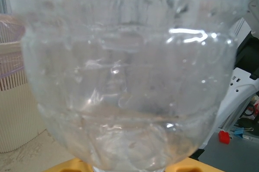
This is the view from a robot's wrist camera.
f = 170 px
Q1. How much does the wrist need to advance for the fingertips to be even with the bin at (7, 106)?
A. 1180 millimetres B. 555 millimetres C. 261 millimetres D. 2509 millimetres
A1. C

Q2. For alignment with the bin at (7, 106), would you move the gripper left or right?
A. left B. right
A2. A

